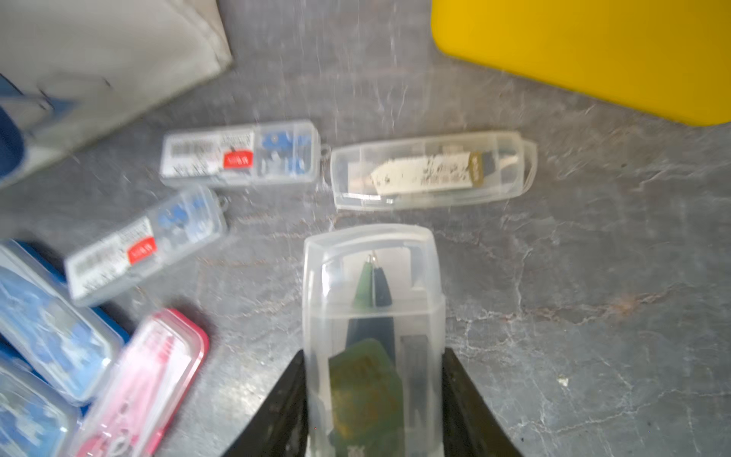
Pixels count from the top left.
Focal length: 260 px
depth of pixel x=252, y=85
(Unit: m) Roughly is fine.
about 0.22 m
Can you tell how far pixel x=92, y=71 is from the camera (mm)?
about 188 mm
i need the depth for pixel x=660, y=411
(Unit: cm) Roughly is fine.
about 15 cm
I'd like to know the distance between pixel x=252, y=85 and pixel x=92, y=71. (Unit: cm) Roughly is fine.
about 11 cm
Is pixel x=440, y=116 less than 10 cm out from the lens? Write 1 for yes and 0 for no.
0
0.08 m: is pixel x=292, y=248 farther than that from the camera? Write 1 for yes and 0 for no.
1
